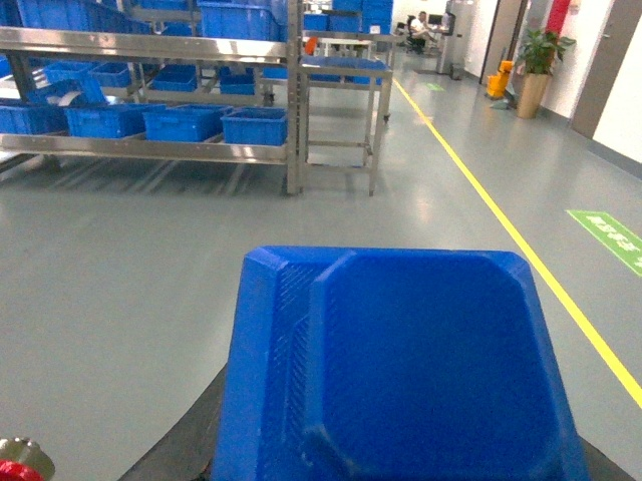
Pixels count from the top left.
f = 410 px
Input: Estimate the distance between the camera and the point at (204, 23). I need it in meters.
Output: It's 1.97 metres away.
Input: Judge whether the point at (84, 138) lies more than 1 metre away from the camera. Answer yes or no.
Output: yes
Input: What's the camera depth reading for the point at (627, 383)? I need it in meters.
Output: Roughly 1.39 metres from the viewpoint.
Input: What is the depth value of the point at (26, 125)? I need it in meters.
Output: Its depth is about 2.22 metres.
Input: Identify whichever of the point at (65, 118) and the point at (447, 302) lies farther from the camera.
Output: Looks like the point at (65, 118).
